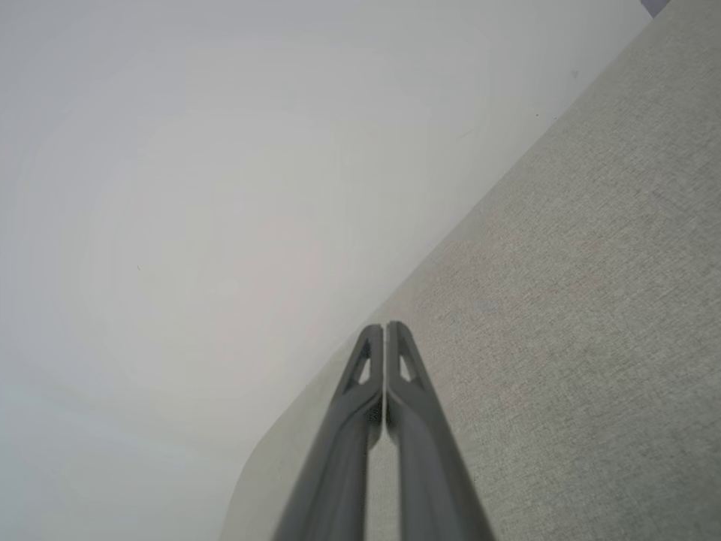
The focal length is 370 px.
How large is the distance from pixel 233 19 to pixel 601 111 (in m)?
0.39

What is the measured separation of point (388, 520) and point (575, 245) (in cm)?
22.5

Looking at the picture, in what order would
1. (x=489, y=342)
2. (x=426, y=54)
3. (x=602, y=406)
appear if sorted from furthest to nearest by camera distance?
(x=426, y=54) > (x=489, y=342) > (x=602, y=406)

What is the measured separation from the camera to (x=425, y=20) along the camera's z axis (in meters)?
0.45

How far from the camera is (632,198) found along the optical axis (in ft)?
0.70

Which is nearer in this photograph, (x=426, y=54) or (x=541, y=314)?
(x=541, y=314)

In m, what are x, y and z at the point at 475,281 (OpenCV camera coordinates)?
(0.095, 0.009, 0.307)

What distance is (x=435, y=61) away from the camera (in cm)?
45.5

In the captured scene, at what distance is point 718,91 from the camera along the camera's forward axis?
199 millimetres

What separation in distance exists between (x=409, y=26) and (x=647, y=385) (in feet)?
1.52

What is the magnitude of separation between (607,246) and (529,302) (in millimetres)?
57

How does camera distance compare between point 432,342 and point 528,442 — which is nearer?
point 528,442

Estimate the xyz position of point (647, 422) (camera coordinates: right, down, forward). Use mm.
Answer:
(123, 65, 152)

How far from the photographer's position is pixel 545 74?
1.554 ft

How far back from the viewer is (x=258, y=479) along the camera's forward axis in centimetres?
55.0

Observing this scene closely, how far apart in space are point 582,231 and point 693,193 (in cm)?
6.2

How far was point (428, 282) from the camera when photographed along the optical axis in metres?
0.39

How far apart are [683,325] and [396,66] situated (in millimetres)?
416

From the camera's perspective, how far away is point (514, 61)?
0.46m

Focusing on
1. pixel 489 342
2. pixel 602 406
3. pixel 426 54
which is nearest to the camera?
pixel 602 406

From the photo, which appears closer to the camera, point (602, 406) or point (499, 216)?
point (602, 406)

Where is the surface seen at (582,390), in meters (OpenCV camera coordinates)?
(0.112, 0.061, 0.183)

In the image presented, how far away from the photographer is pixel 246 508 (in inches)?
20.89
